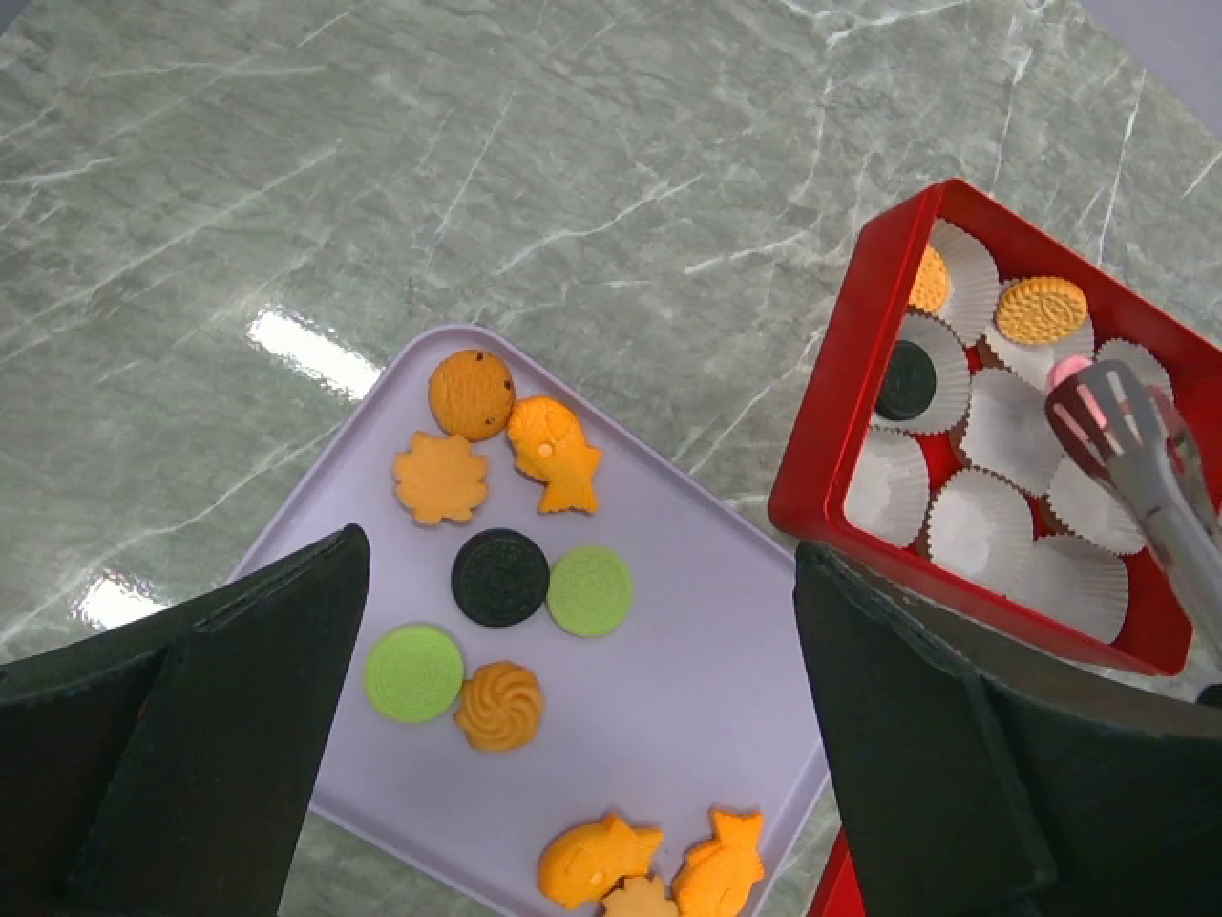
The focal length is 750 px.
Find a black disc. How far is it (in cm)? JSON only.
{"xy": [909, 383], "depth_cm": 42.9}
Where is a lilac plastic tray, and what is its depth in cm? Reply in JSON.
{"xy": [680, 715], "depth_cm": 38.4}
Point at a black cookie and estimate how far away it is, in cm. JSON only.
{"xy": [499, 581], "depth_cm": 34.7}
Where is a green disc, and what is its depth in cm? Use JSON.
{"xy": [413, 667], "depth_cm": 33.8}
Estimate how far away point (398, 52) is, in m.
0.36
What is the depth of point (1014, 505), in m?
0.45
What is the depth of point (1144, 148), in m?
0.52
